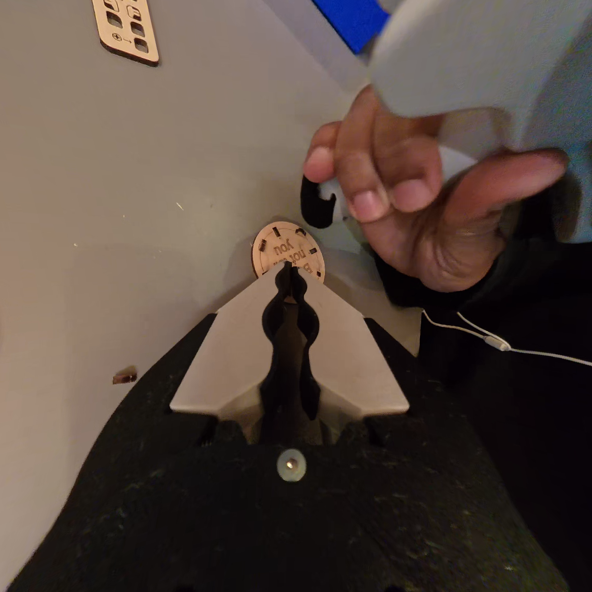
The small round wooden disc near (285, 248) has a depth from the camera of 6.1 in.
In this image, the depth of the grey table near (96, 192) is roughly 4.2 in.
Between the spot at (56, 5) and the spot at (302, 583), the more distant from the lens is the spot at (56, 5).
